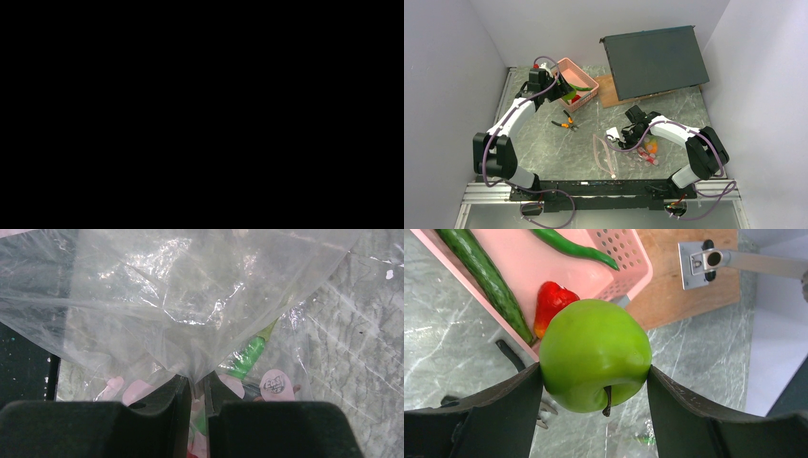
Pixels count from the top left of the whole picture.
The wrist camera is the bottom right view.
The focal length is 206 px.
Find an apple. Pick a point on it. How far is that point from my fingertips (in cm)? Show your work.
Where the fingertips would meet: at (597, 368), depth ≈ 14.9 cm
Apple: at (592, 339), depth ≈ 11.5 cm
Ahead = object depth - fingertip depth = 11.5 - 14.9 = -3.4 cm
Right of the fingertips ≈ -0.1 cm
Down from the fingertips ≈ -2.0 cm
Distance = √(ahead² + right² + down²) = √((-3.4)² + (-0.1)² + (-2.0)²) = 3.9 cm
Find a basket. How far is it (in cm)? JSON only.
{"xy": [631, 257], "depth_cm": 30.1}
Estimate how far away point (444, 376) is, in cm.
23.8
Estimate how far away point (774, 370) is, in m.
0.67
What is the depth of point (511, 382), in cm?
10.2
